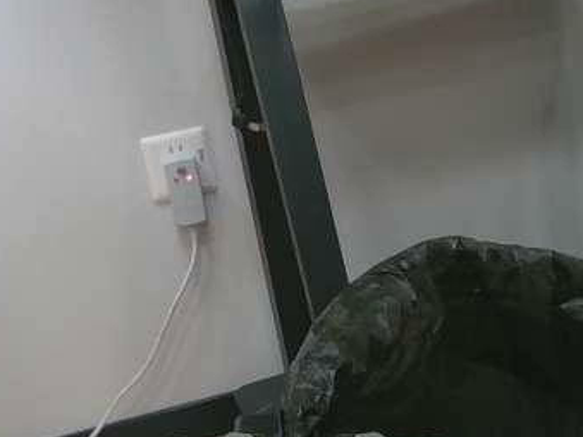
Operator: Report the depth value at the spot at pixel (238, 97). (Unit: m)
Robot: Looks like 0.76 meters.
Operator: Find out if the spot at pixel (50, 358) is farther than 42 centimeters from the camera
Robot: yes
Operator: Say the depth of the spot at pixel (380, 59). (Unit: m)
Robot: Estimated at 0.94 meters.
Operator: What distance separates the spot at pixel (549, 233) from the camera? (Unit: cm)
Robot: That's 104 centimeters.
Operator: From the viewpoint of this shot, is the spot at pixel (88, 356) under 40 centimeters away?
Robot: no
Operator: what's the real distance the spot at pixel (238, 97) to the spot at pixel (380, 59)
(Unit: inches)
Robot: About 10 inches, straight-line.
